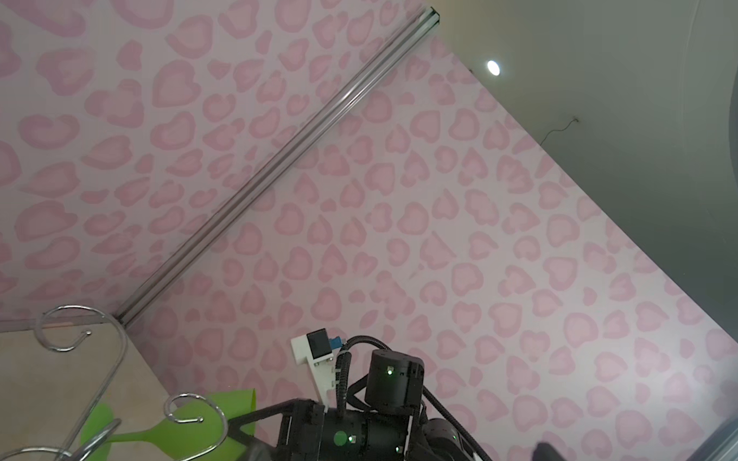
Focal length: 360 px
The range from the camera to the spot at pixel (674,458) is 25.6 inches.
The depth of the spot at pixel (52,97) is 18.4 inches.
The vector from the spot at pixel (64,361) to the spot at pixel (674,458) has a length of 45.0 inches.
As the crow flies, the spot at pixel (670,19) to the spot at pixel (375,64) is 57.9 inches.
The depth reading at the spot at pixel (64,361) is 25.6 inches.
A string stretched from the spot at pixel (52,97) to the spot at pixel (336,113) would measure 19.6 inches.
